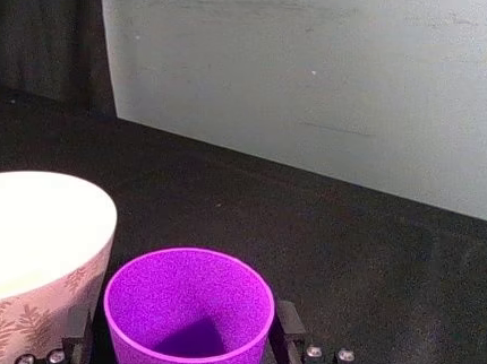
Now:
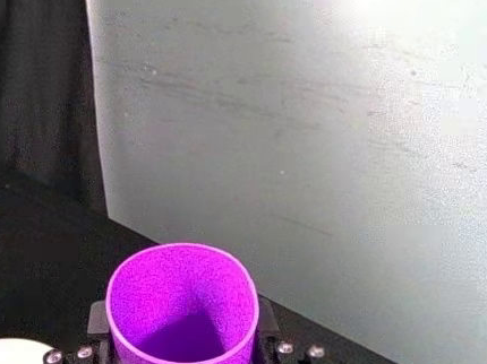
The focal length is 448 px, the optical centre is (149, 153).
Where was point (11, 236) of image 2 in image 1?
[19, 136]
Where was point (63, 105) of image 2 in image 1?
[70, 28]
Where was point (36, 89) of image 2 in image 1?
[40, 13]
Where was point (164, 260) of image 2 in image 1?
moved
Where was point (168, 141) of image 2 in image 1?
[184, 59]
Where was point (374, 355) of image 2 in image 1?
[452, 213]
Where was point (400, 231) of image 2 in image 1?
[453, 119]
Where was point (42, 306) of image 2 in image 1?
hidden
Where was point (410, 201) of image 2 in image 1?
[465, 82]
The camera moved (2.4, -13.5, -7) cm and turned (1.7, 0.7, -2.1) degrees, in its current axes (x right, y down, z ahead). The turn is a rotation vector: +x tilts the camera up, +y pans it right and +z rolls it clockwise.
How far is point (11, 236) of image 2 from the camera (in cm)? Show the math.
Match in image 1: (19, 136)
Lens distortion: small
Corrected for the turn = (19, 136) rotated by (-1.7, -0.7, 2.1) degrees = (14, 144)
Parallax in y = 144 - 236 = -92 px
Pixels from centre = 144 - 153 = -9 px
Depth = (focal length · move down - pixels from centre · move ahead) / parallax = (448 · (-13.5) - (-9) · (-7)) / (-92) = (-6048 - 63) / (-92) = -6111 / (-92) = 66.4 cm
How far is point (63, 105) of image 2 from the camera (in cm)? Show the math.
Match in image 1: (70, 28)
Lens distortion: small
Corrected for the turn = (70, 28) rotated by (-1.7, -0.7, 2.1) degrees = (69, 39)
Parallax in y = 39 - 105 = -66 px
Pixels from centre = 39 - 153 = -114 px
Depth = (focal length · move down - pixels from centre · move ahead) / parallax = (448 · (-13.5) - (-114) · (-7)) / (-66) = (-6048 - 798) / (-66) = -6846 / (-66) = 103.7 cm
